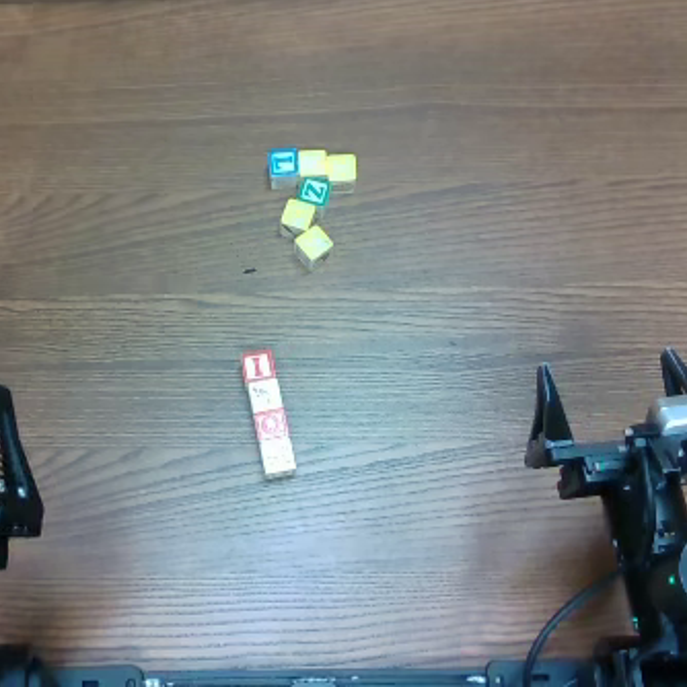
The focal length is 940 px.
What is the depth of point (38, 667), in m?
0.708
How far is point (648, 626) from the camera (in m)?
0.649
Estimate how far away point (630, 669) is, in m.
0.640
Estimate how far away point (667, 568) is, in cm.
60.4
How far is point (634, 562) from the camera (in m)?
0.664
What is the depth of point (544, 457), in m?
0.689
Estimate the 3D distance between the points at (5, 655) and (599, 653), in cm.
45.3
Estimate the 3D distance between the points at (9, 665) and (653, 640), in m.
0.478
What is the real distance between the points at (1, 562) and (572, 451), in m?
0.409
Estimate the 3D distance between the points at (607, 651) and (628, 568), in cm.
8.0
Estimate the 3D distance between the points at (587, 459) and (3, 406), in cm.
41.4
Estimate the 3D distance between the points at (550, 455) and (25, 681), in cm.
41.8
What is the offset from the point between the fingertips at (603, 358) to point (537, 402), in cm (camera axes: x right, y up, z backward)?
-5.3, -3.4, 0.1
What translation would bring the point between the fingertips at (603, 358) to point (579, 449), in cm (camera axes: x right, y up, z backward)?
-4.2, -6.3, 6.0
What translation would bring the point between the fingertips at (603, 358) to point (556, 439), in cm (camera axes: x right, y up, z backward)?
-5.7, -5.6, 5.5
